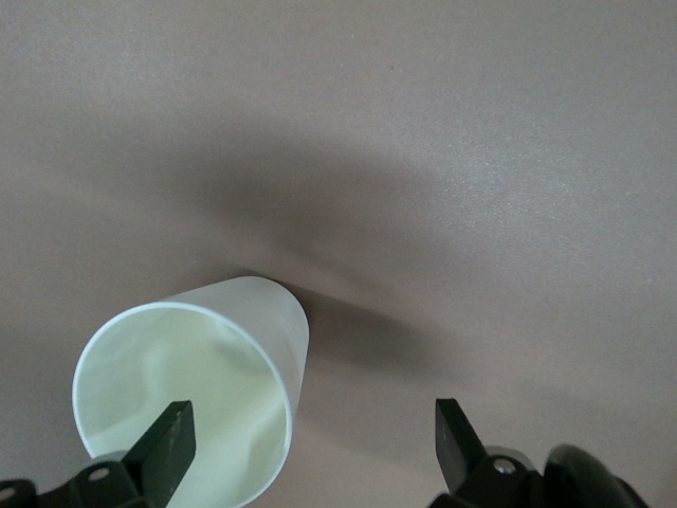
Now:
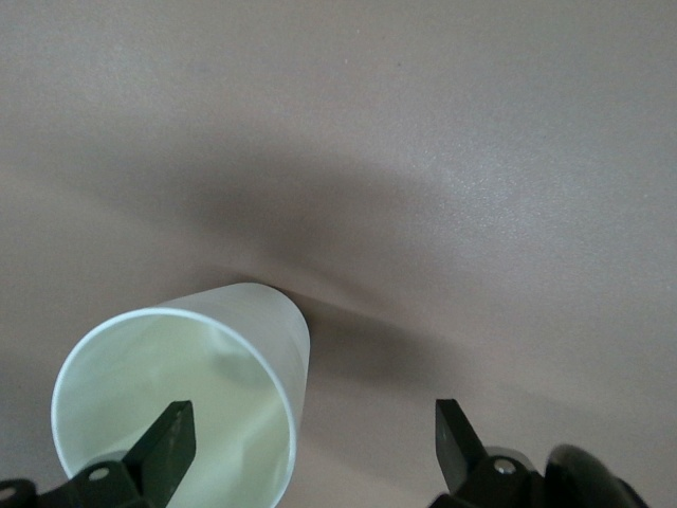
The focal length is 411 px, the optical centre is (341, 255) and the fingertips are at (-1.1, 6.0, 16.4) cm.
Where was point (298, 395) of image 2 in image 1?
[295, 387]
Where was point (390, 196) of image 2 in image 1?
[384, 194]
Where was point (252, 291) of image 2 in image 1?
[254, 285]
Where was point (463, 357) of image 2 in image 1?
[455, 346]
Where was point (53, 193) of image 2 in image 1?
[66, 191]
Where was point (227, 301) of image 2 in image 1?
[231, 295]
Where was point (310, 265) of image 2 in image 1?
[310, 259]
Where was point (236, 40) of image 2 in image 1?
[236, 46]
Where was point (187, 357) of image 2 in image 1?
[193, 347]
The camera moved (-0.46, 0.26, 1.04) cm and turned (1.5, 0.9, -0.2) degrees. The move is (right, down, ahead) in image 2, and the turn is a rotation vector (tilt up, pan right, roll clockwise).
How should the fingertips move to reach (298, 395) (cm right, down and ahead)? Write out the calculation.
Same point in image 1: (295, 387)
Lens distortion: small
Without the rotation = (295, 387) rotated by (-1.5, -0.9, 0.2) degrees = (288, 399)
Parallax in x = 288 - 298 = -10 px
Pixels from centre = 288 - 341 = -53 px
Depth = (focal length * move right - pixels from centre * move ahead) / parallax = (411 * (-0.46) - (-53) * 1.04) / (-10) = (-189.06 - (-55.12)) / (-10) = -133.94 / (-10) = 13.4 cm
Right of the camera = (x - centre x) * depth / focal length = (298 - 341) * 13.4 / 411 = -1.4 cm
Down from the camera = (y - centre y) * depth / focal length = (395 - 255) * 13.4 / 411 = 4.6 cm
Offset = (right, down, depth) - fingertips = (-1.4, 4.6, 13.4) - (-1.1, 6.0, 16.4) = (-0.3, -1.4, -3.0) cm
Between the fingers? maybe
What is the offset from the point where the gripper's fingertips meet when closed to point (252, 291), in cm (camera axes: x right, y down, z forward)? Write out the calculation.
Same point in image 1: (254, 285)
Lens distortion: small
Without the rotation = (254, 285) rotated by (-1.5, -0.9, 0.2) degrees = (247, 296)
Parallax in x = 247 - 252 = -5 px, too small to triangulate
Estimated depth ~ 17.2 cm
Right of the camera = (x - centre x) * depth / focal length = (252 - 341) * 17.2 / 411 = -3.7 cm
Down from the camera = (y - centre y) * depth / focal length = (291 - 255) * 17.2 / 411 = 1.5 cm
Offset = (right, down, depth) - fingertips = (-3.7, 1.5, 17.2) - (-1.1, 6.0, 16.4) = (-2.6, -4.5, 0.8) cm
Between the fingers? no
